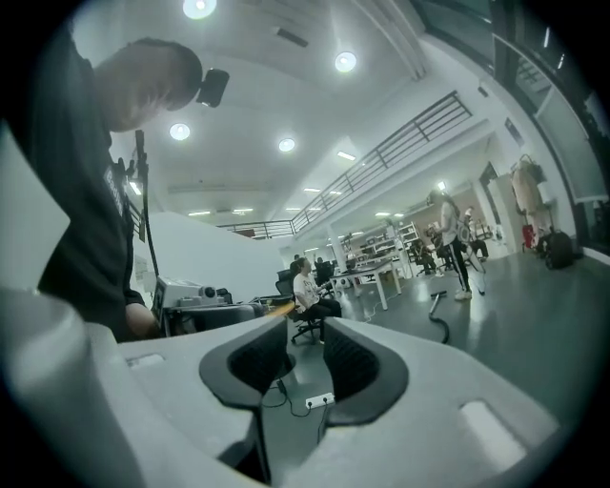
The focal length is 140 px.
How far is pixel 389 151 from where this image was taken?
328.5 cm

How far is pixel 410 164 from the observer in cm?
271.4

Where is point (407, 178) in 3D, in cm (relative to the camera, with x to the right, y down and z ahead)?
(245.7, -162.4, 290.1)

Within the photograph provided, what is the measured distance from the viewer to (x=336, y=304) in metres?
2.067

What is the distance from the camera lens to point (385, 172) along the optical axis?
3.206 metres

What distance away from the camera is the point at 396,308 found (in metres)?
2.071

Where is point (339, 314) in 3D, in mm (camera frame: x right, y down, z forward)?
(499, 1047, 2024)

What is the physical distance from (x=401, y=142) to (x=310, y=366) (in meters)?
5.070

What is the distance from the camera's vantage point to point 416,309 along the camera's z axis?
1.733 m

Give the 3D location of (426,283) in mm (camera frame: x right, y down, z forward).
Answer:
(2555, 823, 2488)

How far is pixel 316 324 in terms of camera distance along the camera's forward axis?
215.2 centimetres

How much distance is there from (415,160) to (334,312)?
144.80 inches

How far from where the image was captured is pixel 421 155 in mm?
2417

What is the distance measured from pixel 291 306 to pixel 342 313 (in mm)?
1720

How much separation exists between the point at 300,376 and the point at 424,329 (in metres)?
1.462

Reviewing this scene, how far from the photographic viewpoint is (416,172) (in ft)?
8.847
